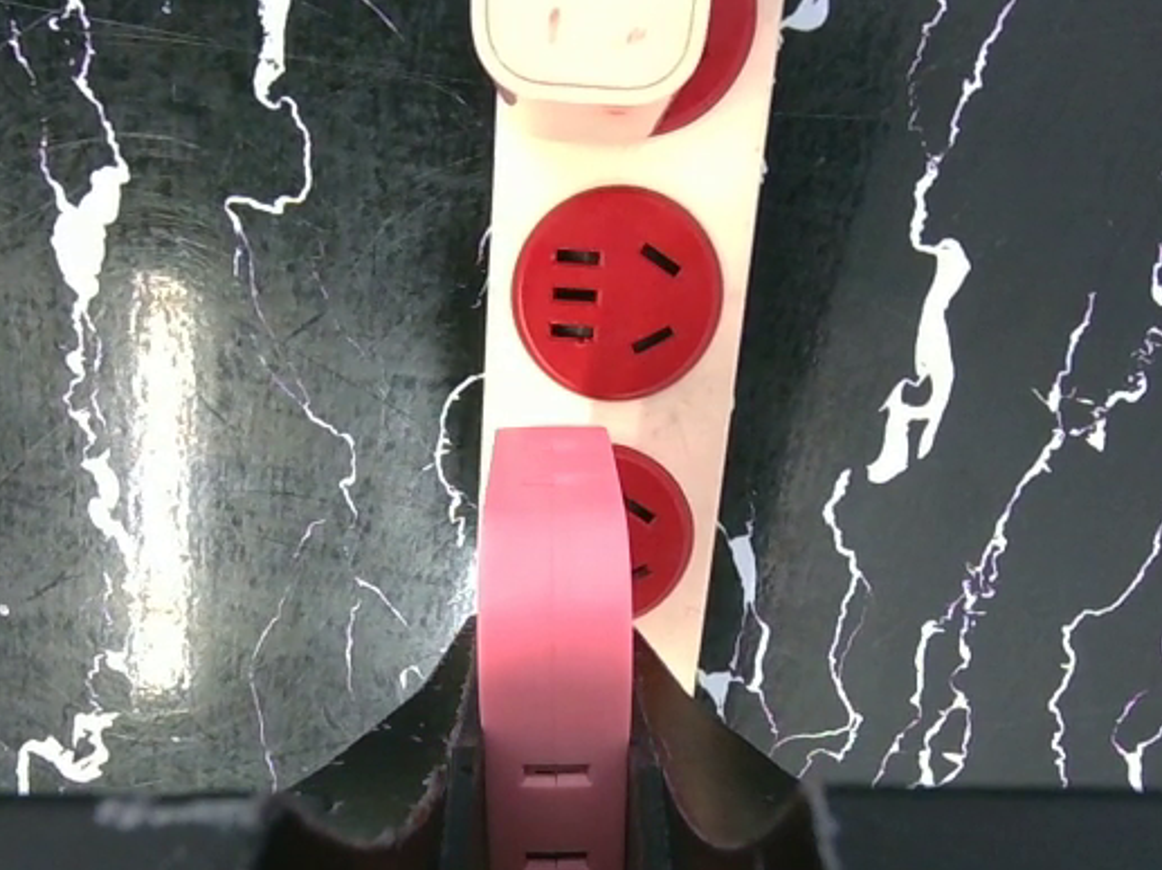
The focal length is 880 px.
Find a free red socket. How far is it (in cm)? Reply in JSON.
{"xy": [619, 293], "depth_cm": 15.3}
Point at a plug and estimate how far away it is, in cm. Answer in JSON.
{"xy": [554, 653], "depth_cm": 9.7}
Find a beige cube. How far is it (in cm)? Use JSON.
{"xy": [592, 46], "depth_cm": 10.8}
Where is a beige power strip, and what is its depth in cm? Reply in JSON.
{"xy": [727, 203], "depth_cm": 14.9}
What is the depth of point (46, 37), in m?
0.168
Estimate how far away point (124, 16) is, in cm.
16.7
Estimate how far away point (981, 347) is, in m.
0.186
